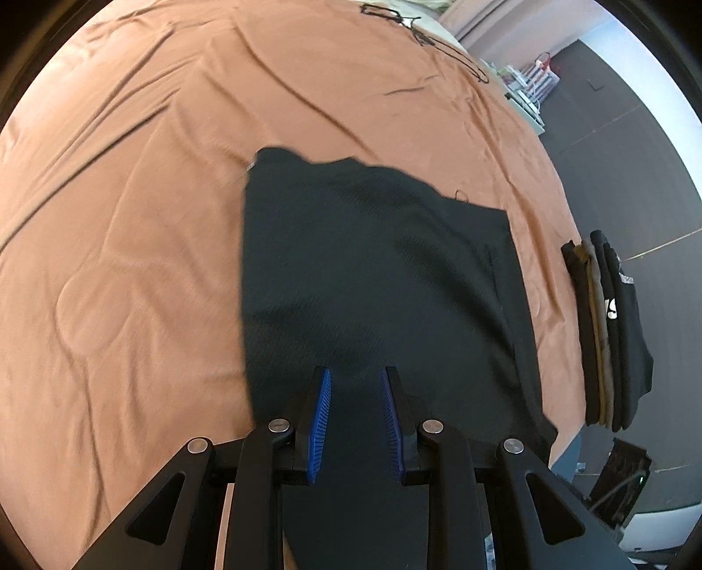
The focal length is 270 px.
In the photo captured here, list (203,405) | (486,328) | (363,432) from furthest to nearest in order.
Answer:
(486,328) → (363,432) → (203,405)

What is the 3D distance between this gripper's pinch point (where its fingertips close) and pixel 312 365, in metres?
0.021

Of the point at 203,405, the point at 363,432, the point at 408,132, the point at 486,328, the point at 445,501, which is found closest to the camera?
the point at 445,501

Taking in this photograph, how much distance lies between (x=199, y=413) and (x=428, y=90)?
0.474 metres

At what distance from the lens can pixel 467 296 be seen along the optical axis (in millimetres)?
187

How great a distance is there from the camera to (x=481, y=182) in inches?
11.57

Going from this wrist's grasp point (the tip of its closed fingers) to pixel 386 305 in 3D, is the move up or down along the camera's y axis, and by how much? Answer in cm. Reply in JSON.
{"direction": "up", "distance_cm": 3.3}

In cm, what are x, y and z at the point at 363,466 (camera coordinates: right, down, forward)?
(0.7, 9.4, 13.4)

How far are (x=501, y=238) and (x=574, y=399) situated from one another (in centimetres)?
31.4

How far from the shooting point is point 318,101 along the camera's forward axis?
0.669 ft

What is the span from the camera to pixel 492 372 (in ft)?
0.618

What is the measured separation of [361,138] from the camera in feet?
0.701

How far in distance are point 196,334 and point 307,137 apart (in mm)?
172

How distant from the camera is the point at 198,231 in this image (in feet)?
0.443

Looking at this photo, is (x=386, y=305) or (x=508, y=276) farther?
(x=508, y=276)

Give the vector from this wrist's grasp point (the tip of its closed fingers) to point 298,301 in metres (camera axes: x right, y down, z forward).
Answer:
(-0.027, -0.035, 0.004)

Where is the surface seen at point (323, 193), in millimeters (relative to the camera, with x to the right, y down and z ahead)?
(-17, -65, 151)

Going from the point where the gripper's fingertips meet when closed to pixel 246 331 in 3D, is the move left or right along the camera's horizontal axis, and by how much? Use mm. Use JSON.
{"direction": "left", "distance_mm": 52}

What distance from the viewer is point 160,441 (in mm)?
100

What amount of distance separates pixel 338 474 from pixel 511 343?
168 mm

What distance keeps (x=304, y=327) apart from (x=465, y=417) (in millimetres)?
135

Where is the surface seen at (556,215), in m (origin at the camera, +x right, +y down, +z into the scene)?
(0.422, -0.182, 0.420)

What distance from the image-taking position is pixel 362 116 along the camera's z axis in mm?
223

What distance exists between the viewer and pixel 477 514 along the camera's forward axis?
4.1 centimetres

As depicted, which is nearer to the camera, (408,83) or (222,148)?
(222,148)

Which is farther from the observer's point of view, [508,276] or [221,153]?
[508,276]

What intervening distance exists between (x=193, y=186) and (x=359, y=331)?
139 millimetres
